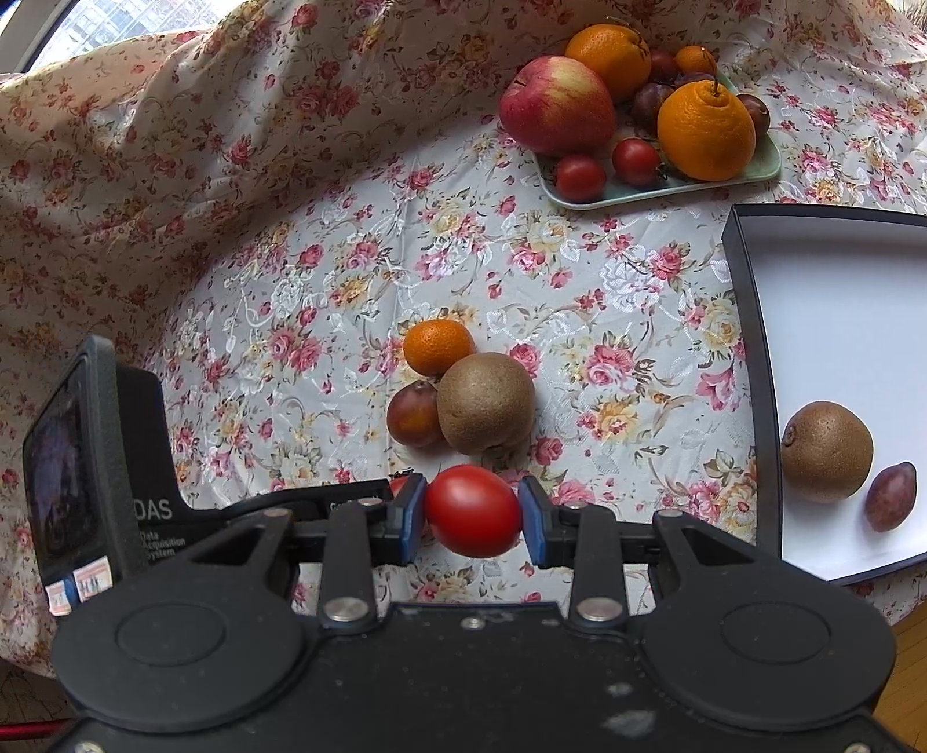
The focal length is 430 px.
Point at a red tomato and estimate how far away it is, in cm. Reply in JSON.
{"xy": [474, 510], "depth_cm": 11.7}
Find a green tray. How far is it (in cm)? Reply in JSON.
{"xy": [649, 194], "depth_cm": 24.6}
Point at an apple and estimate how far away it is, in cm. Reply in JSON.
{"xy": [557, 106], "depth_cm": 21.9}
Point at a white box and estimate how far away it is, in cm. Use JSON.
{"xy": [835, 325], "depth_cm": 19.7}
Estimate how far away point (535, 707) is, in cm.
3.9
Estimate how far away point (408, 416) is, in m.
0.238
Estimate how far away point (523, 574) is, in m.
0.225
